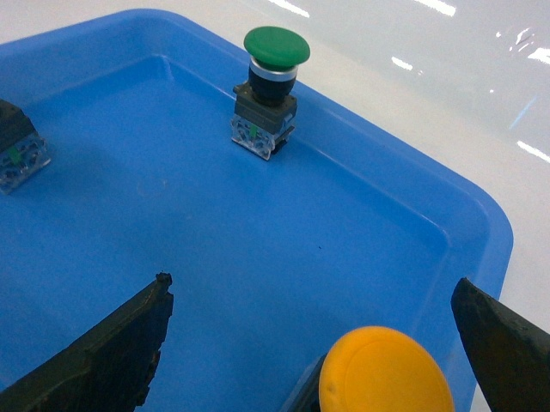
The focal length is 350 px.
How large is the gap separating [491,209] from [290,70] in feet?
0.488

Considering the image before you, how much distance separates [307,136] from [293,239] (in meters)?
0.088

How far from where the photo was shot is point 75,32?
0.794ft

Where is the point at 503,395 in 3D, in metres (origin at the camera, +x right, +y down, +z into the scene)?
(0.053, 0.044, 0.081)

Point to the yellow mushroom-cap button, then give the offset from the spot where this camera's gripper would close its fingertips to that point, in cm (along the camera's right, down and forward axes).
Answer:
(384, 373), offset (1.9, 2.1, -1.0)

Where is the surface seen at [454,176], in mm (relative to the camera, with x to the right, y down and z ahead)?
(114, -23, 225)

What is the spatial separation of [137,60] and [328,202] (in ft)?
0.650

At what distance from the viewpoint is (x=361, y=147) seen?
0.784 feet

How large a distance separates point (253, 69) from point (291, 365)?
158 millimetres

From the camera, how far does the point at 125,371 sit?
76mm

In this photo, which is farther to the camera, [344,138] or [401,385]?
[344,138]

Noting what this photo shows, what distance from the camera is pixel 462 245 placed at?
214 millimetres

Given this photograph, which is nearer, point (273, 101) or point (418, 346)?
point (418, 346)

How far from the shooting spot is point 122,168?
0.212 metres

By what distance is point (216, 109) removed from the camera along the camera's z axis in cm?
26.3

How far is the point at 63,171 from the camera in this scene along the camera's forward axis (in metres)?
0.202

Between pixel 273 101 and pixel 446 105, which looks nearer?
pixel 273 101

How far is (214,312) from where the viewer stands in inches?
6.59
